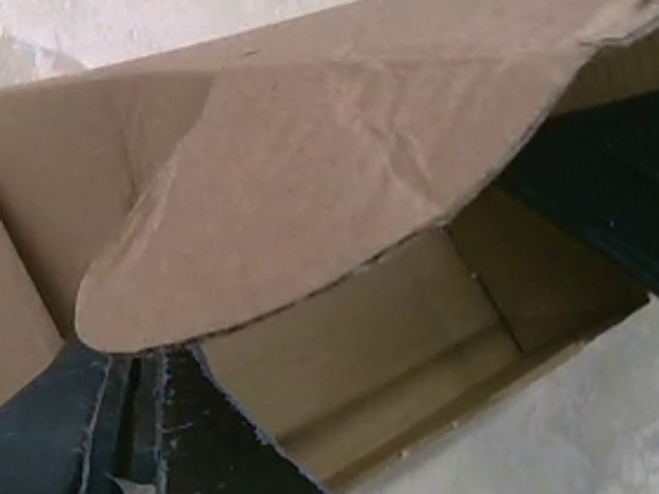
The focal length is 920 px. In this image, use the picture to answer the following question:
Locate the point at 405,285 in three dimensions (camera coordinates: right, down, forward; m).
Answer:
(0.022, 0.011, 0.289)

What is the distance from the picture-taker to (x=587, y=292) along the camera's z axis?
0.294m

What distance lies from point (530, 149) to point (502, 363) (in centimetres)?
8.7

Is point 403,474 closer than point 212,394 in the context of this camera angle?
No

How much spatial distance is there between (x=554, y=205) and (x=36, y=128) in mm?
146

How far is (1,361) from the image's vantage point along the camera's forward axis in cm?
17.2

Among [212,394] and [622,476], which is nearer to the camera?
[212,394]

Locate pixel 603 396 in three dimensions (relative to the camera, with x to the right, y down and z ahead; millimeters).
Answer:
(91, 50, 331)

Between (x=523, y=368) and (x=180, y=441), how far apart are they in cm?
22.3

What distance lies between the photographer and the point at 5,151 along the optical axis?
15.8cm

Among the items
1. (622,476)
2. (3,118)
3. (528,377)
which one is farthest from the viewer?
(622,476)

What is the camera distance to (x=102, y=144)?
14.0 cm

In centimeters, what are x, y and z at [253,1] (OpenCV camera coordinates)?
(-2.7, -8.5, 31.3)

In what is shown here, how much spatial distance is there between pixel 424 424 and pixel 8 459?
206 millimetres

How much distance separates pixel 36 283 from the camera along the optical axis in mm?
164

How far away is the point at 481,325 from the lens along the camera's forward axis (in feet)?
1.005

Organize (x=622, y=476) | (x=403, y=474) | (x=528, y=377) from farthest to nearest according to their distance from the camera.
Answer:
(x=622, y=476) > (x=528, y=377) > (x=403, y=474)

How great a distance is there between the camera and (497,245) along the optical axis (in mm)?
297

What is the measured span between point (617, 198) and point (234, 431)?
171 millimetres

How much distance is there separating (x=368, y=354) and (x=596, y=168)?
8.4cm

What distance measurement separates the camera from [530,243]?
11.51 inches

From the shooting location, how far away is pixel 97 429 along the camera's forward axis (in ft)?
0.302

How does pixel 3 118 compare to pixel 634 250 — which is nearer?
pixel 3 118
